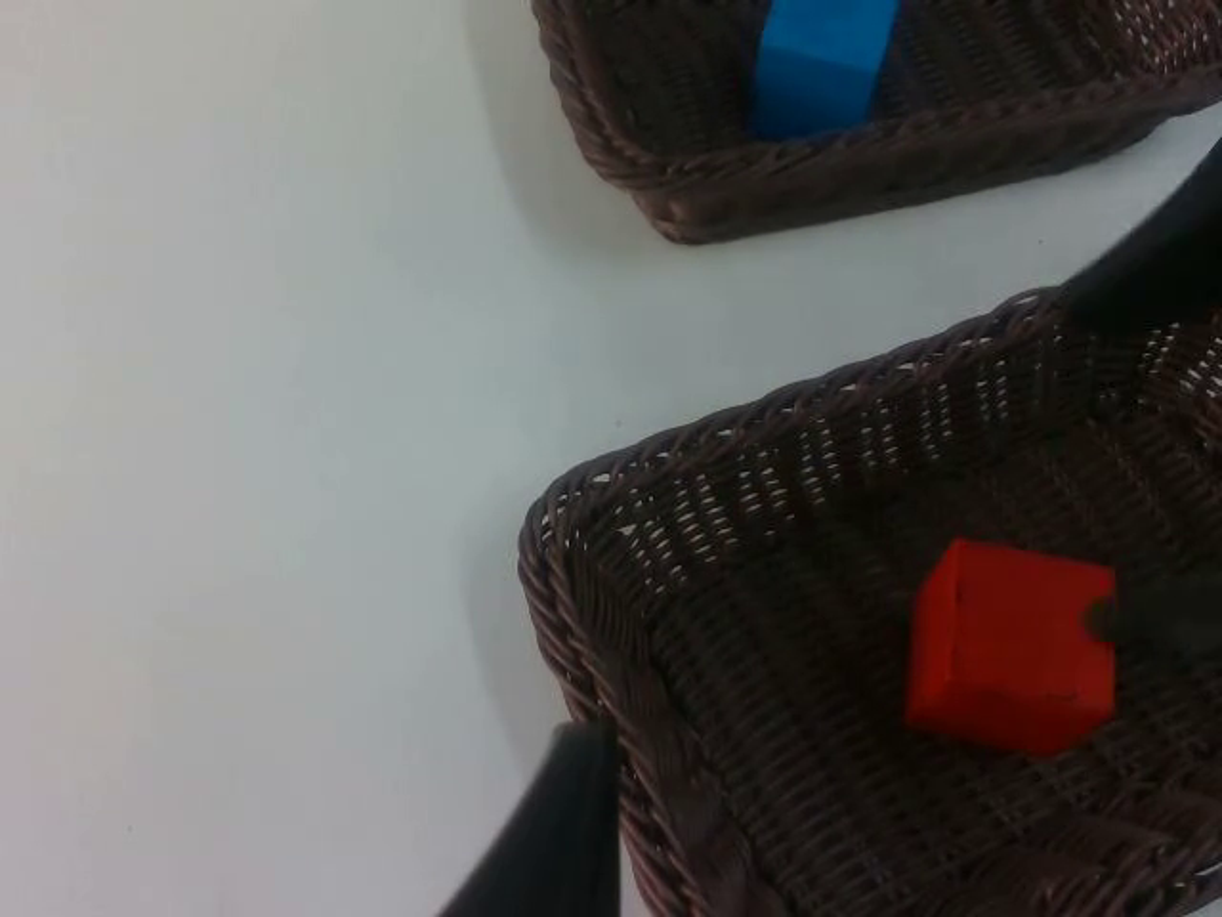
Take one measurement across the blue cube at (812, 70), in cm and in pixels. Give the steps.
Physical size ≈ 5.1 cm
Edges: (755, 70), (881, 70)
Size in the image = 881 - 755 = 126 px
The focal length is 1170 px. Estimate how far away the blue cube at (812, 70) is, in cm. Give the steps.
Depth = focal length * physical size / size in the image = 1170 * 5.1 / 126 = 47.4 cm
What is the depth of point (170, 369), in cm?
48.0
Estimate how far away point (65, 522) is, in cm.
44.6
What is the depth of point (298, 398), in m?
0.47
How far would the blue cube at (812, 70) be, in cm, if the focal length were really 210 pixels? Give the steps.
Depth = focal length * physical size / size in the image = 210 * 5.1 / 126 = 8.5 cm
